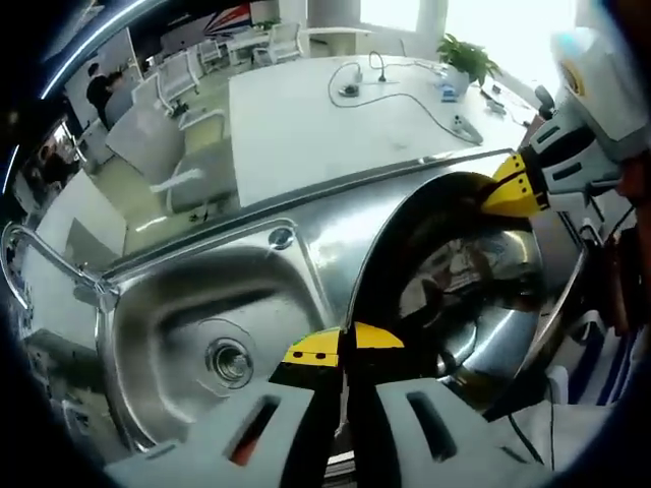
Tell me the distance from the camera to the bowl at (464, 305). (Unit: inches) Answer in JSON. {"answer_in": 6.0}
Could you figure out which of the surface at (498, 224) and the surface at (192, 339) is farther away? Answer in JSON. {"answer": "surface at (192, 339)"}
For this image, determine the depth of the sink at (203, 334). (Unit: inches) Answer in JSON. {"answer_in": 13.9}
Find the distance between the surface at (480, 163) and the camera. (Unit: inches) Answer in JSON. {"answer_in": 16.3}
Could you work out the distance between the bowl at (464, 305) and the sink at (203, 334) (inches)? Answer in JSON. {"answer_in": 18.0}
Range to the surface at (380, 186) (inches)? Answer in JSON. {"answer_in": 14.2}
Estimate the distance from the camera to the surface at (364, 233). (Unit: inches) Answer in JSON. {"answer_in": 12.4}
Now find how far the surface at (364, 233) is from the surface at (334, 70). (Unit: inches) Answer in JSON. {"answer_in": 37.7}
